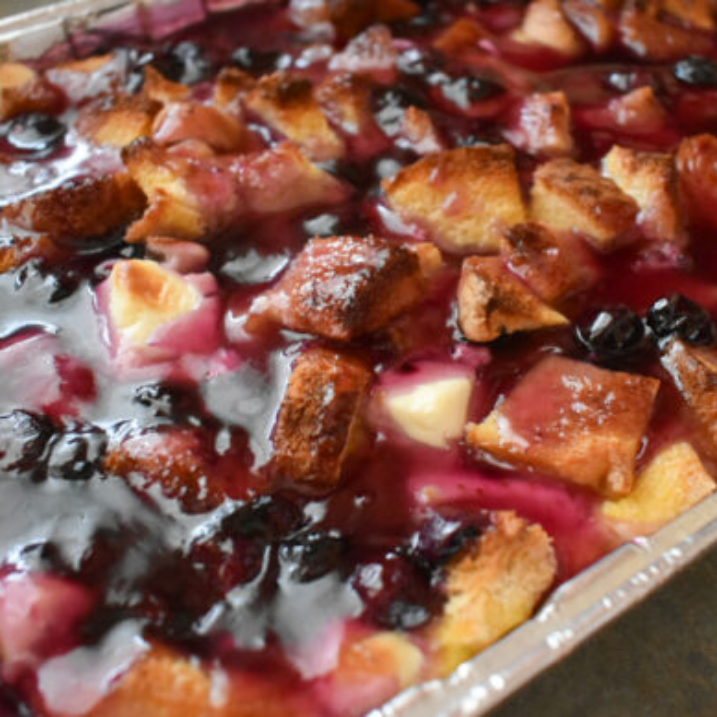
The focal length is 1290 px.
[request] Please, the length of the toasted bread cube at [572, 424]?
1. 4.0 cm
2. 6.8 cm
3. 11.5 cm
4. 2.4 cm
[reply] 1
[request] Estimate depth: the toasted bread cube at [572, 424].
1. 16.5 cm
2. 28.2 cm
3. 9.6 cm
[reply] 2
